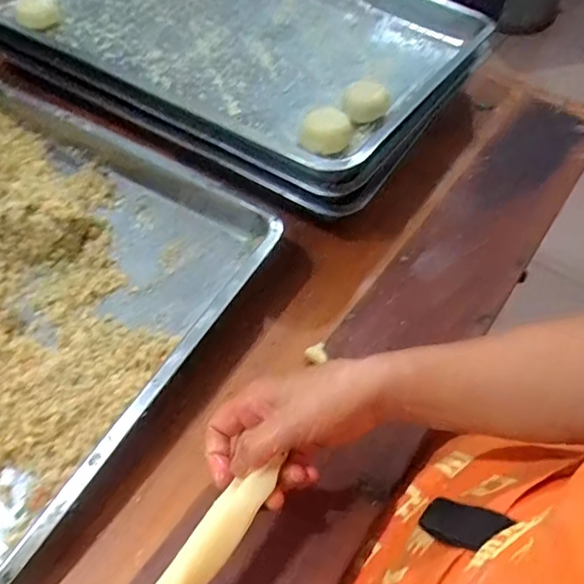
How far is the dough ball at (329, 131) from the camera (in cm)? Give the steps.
Opposite edges: (299, 130), (353, 130)
Actual span ≈ 5.5 cm
Span in the image = 353 - 299 = 54 px
Focal length ≈ 520 px
Depth = focal length * actual span / span in the image = 520 * 5.5 / 54 = 53.0 cm
